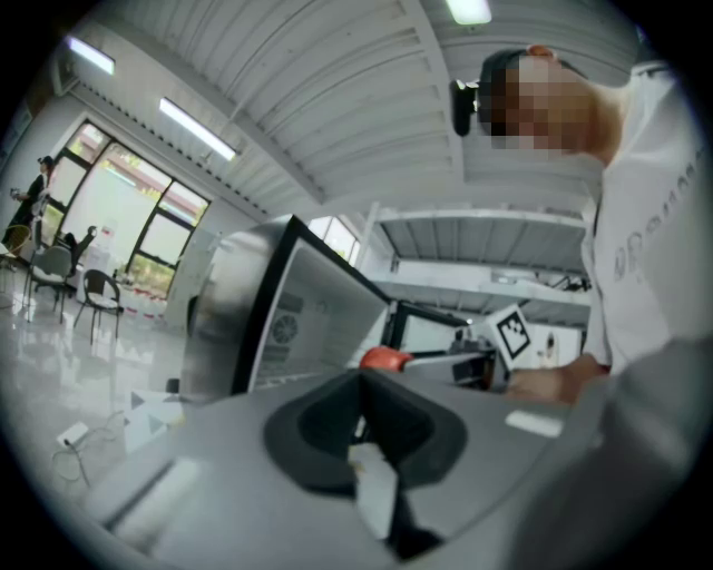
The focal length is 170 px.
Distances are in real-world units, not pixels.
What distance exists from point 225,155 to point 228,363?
2454 mm

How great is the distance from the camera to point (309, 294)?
19.66 inches

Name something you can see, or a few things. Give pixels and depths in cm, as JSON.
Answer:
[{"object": "apple", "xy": [386, 360], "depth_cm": 17.8}]

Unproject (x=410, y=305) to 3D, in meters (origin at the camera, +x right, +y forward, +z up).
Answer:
(0.160, 0.497, -0.064)

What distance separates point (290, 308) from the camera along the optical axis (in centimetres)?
44.8

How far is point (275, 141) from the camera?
1.583 metres

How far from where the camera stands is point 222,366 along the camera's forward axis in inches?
6.57

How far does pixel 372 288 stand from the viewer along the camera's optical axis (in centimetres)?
41.1

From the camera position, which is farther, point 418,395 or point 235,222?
point 235,222

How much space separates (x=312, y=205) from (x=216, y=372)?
9.328 feet

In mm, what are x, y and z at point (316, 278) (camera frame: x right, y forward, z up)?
(-97, 387, 14)

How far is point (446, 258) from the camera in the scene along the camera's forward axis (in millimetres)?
1332

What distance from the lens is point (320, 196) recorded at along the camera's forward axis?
2381 mm

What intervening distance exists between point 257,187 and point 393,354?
348.9 centimetres

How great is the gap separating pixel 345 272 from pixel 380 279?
0.612 m

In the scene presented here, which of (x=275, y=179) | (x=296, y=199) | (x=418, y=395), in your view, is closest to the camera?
(x=418, y=395)

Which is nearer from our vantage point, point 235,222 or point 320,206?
point 320,206

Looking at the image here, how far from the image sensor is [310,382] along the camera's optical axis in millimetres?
82
